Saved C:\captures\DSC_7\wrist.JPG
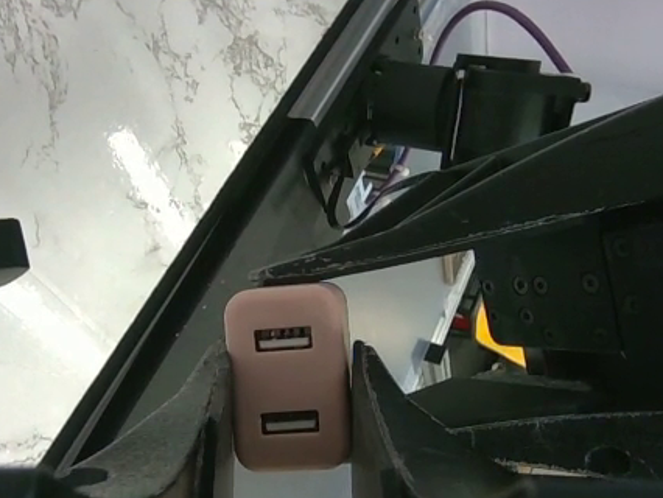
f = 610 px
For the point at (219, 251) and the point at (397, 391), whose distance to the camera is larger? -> The point at (219, 251).
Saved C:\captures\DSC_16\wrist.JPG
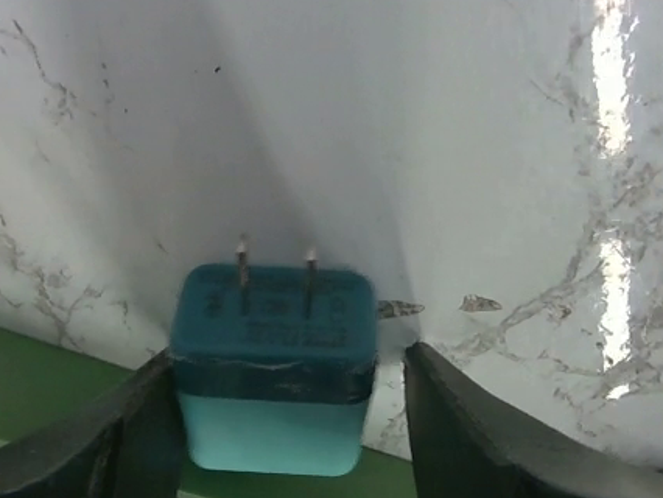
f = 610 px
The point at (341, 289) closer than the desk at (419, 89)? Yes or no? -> No.
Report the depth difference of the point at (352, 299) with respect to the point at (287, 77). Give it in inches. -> 0.9 inches.
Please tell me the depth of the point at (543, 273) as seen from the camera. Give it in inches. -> 5.3 inches.
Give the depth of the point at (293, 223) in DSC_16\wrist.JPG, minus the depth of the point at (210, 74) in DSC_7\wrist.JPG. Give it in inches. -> -7.4 inches.
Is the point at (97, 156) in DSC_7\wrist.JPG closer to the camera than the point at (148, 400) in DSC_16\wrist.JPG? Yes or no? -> No.
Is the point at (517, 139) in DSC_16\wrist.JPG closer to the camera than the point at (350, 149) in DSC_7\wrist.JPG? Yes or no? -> Yes.
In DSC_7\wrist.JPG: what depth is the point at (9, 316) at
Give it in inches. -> 9.3 inches.
